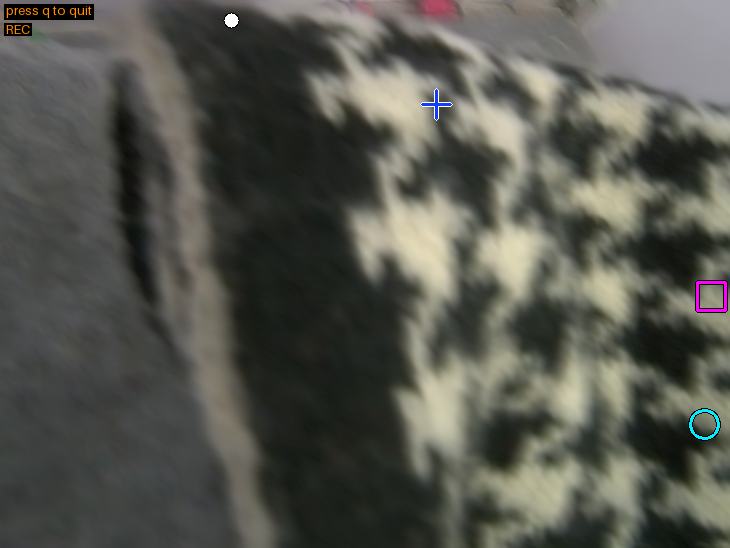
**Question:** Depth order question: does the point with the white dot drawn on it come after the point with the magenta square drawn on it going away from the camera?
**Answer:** no

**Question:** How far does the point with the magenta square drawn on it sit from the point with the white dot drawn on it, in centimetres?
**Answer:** 9.7

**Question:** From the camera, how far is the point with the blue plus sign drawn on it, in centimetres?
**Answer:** 7.0

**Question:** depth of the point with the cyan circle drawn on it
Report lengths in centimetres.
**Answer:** 10.8

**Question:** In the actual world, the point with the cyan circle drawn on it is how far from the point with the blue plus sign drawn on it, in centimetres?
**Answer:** 8.2

